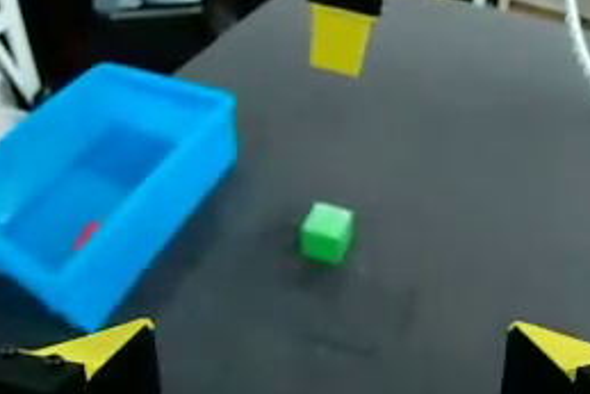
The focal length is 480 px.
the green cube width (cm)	4.1
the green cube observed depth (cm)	34.7
